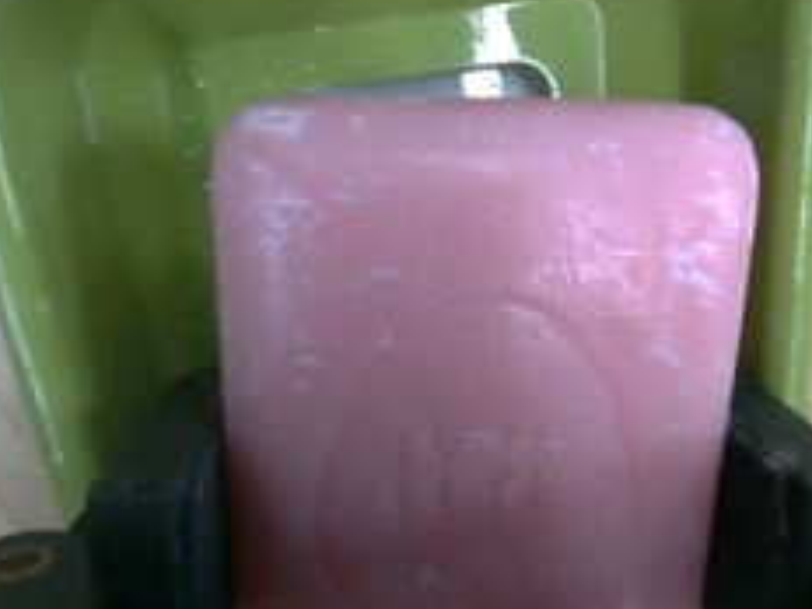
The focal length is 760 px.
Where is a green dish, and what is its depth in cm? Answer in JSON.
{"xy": [89, 71], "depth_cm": 8.8}
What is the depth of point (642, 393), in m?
0.072
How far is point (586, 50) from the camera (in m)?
0.101
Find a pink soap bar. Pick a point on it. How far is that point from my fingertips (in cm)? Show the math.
Where the fingertips would meet: at (471, 439), depth ≈ 11.2 cm
Pink soap bar: at (481, 250), depth ≈ 6.8 cm
Ahead = object depth - fingertip depth = 6.8 - 11.2 = -4.4 cm
Right of the fingertips ≈ -0.3 cm
Down from the fingertips ≈ -1.9 cm
Total distance = sqrt(ahead^2 + right^2 + down^2) = sqrt((-4.4)^2 + (-0.3)^2 + (-1.9)^2) = 4.8 cm
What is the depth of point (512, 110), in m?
0.068
